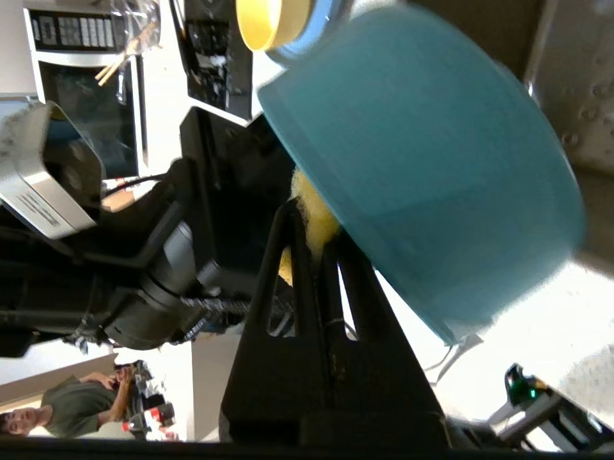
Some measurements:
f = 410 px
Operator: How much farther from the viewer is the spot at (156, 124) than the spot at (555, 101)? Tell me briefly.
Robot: 70.0 cm more distance.
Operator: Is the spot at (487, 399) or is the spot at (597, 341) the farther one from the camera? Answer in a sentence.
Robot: I'd go with the spot at (487, 399).
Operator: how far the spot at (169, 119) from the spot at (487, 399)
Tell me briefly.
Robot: Looks like 112.6 cm.
